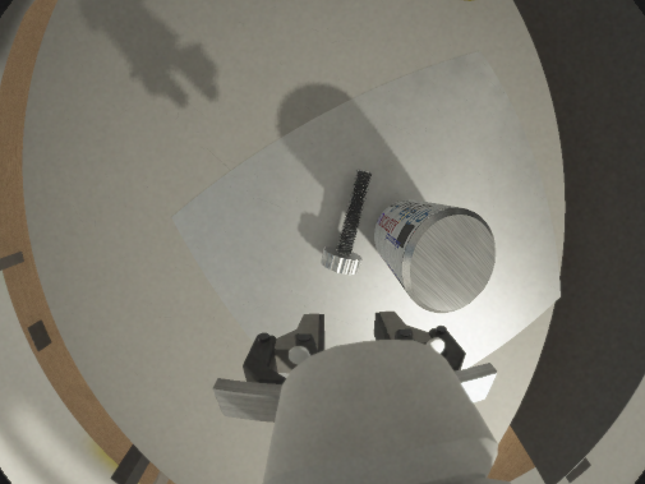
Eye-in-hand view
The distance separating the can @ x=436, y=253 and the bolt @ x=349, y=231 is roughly 9.8 centimeters.
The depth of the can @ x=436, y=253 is 14.1 centimeters.
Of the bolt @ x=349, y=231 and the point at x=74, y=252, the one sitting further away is the point at x=74, y=252.
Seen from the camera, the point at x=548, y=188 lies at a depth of 22.9 centimeters.
